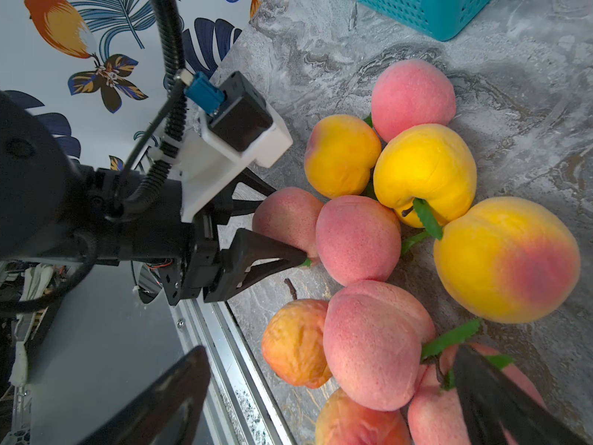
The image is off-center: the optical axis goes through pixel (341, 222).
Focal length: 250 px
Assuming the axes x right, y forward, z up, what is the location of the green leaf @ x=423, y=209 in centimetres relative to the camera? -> (6.6, 18.5, 0.6)
